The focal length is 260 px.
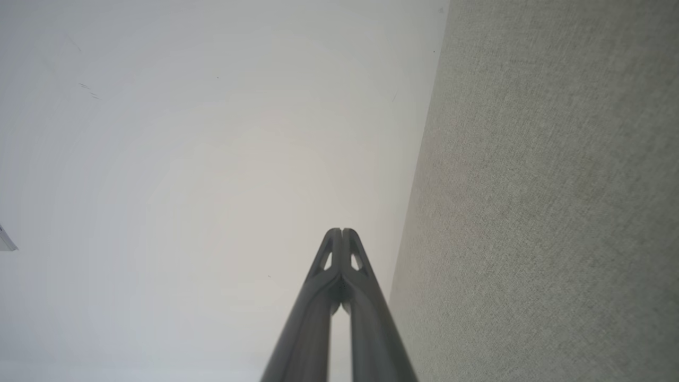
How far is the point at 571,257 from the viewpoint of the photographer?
136mm

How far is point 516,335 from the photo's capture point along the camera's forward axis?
17.6 centimetres

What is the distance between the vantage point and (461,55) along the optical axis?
0.867ft

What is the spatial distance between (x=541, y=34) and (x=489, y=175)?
9.8cm

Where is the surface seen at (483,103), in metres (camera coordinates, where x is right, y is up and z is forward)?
(0.121, 0.073, 0.217)

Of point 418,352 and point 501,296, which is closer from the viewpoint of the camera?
point 501,296

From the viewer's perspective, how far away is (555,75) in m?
0.146

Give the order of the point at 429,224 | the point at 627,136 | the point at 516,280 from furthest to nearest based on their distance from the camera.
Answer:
the point at 429,224 > the point at 516,280 > the point at 627,136

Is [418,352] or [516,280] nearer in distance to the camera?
[516,280]

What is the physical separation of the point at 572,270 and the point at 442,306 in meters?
0.177

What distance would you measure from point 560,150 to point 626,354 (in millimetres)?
102

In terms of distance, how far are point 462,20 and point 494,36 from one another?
7.8 cm

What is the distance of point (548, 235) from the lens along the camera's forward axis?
151 mm

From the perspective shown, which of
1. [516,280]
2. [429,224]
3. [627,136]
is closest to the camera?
[627,136]

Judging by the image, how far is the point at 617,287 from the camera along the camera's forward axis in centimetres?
11.3

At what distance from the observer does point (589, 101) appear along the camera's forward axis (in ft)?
0.412

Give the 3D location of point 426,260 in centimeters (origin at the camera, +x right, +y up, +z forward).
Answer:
(11.5, -9.1, 34.4)

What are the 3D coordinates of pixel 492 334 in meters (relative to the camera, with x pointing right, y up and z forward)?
(0.120, -0.112, 0.202)

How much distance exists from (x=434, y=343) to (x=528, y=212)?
221 millimetres

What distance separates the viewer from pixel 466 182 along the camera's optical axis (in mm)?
243

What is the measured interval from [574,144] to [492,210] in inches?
3.12

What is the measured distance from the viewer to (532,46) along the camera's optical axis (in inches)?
6.43

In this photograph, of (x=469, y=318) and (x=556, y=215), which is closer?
(x=556, y=215)
